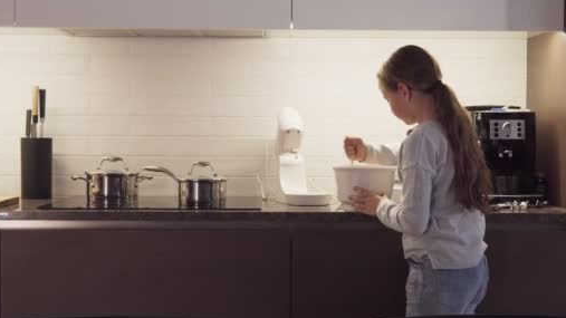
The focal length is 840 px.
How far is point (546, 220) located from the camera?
9.21ft

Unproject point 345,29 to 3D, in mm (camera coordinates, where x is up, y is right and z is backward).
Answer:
(462, 223, -3003)

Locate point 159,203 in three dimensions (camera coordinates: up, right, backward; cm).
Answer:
(-16, -45, -308)

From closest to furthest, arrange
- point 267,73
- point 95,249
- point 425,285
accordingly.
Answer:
point 425,285
point 95,249
point 267,73

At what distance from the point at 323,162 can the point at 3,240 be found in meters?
1.27

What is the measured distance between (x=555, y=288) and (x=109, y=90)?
186cm

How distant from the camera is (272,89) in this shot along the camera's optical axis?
340 cm

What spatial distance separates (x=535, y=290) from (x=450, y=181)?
0.73 m

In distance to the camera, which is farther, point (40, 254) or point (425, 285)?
point (40, 254)

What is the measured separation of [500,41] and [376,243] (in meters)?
1.12

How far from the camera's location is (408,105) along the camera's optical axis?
7.97ft

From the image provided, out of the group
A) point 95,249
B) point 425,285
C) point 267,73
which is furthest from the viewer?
point 267,73

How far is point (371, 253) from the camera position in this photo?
2794mm

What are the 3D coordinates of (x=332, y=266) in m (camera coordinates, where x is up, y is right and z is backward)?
(-0.36, 0.16, -2.80)

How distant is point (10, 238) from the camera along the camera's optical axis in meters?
2.80

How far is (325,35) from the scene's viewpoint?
322 cm

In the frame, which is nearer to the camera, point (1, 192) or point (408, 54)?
point (408, 54)

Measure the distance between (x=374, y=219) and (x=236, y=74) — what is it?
3.16ft

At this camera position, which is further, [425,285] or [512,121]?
[512,121]

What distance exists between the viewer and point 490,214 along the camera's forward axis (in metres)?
2.80

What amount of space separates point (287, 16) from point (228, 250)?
0.86 meters

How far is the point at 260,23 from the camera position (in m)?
3.01

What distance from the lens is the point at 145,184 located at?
3416mm
